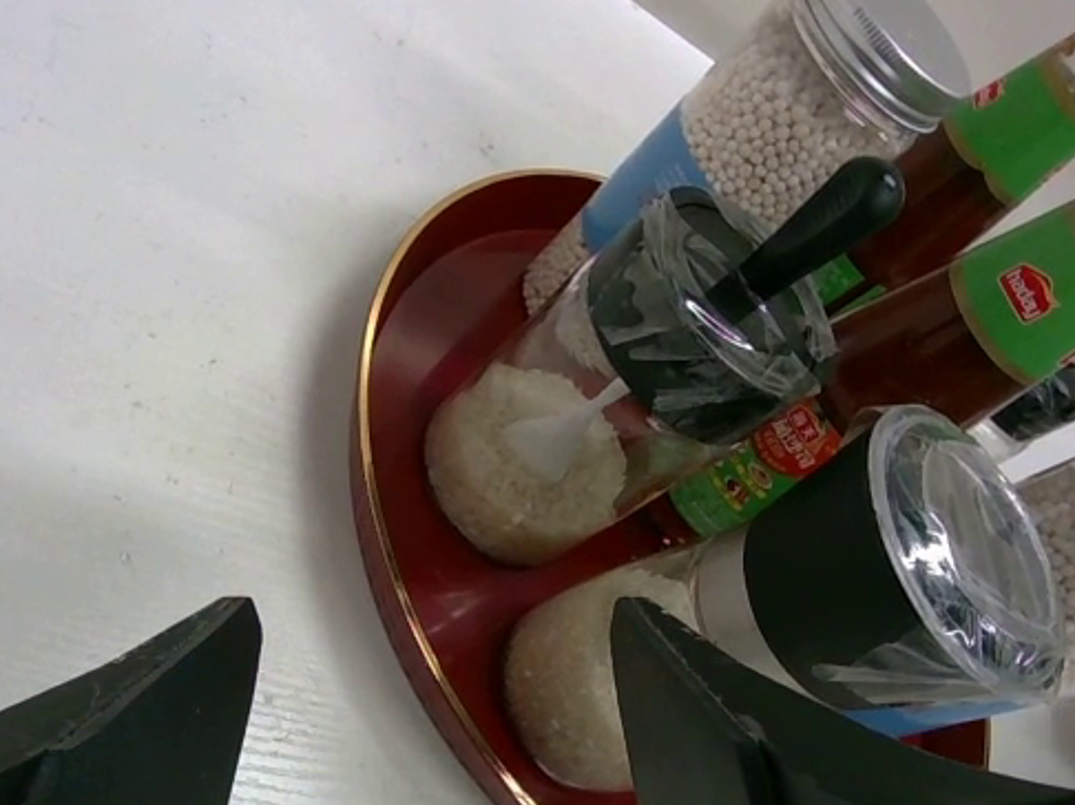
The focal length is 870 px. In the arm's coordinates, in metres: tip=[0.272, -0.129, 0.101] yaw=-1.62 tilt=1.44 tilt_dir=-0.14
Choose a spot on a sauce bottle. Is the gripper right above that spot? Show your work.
Sauce bottle: at (1034, 120)
Spot straight below the gripper: (245, 740)
Error right in the image ≈ 0.179 m
Error up in the image ≈ 0.189 m
Image right, in the arm's axes = (cos(yaw), sin(yaw)) = (cos(-1.62), sin(-1.62)) = (-0.049, -0.999)
Image up, in the arm's axes = (-sin(yaw), cos(yaw)) = (0.999, -0.049)
Move = error right * image right + error up * image up = 0.179 * (-0.049, -0.999) + 0.189 * (0.999, -0.049) = (0.180, -0.188) m
New position = tip + move = (0.272, -0.129) + (0.180, -0.188) = (0.452, -0.317) m
Length of the move = sqrt(0.180^2 + (-0.188)^2) = 0.260 m
Lined up (within 0.02 m)? 0.260 >= 0.02, so no
